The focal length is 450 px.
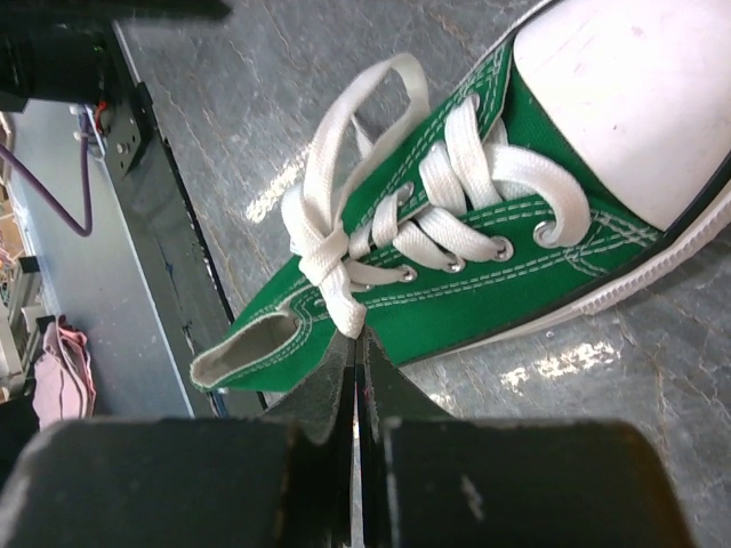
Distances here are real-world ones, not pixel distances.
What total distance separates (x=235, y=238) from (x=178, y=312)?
0.123 metres

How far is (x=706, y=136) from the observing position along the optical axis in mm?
106

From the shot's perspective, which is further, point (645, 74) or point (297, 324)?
point (297, 324)

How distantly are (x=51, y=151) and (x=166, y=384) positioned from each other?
0.379 metres

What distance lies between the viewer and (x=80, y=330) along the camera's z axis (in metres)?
0.625

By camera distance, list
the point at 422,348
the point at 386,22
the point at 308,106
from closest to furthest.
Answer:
1. the point at 422,348
2. the point at 386,22
3. the point at 308,106

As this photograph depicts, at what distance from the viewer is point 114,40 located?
15.89 inches

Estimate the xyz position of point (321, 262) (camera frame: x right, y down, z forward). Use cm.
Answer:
(-1.4, -0.4, 14.6)

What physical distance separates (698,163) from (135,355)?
1.728 ft

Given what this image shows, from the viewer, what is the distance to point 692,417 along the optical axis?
0.150 m

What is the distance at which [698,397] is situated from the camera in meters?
0.148

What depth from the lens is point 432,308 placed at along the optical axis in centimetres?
17.1

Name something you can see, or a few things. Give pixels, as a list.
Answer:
- lace (323, 254)

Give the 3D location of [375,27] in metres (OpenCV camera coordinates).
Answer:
(0.006, -0.118, 0.212)

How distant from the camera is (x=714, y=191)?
112 millimetres

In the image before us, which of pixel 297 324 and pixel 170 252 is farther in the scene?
pixel 170 252

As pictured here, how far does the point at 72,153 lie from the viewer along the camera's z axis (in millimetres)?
535

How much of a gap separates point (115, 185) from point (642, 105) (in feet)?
1.560
